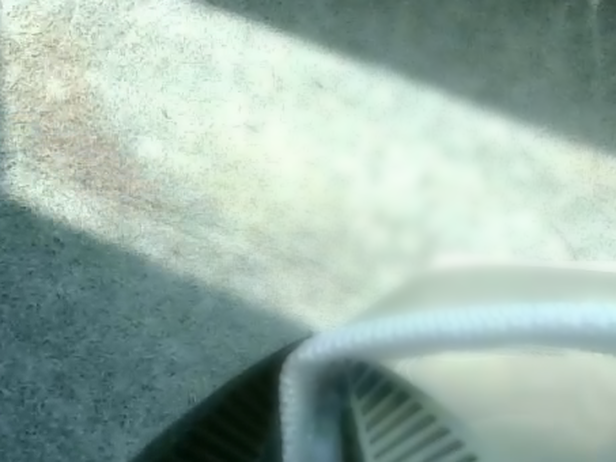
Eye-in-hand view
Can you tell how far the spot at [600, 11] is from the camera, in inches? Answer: About 12.9 inches.
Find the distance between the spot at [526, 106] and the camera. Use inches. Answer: About 12.4 inches.
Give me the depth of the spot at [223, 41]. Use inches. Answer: About 12.7 inches.
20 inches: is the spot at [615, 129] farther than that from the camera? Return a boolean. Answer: False
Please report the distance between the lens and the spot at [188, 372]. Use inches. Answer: About 11.2 inches.
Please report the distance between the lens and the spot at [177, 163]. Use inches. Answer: About 12.1 inches.
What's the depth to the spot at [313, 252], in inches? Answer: About 11.7 inches.
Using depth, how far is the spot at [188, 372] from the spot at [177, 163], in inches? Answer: About 4.0 inches.
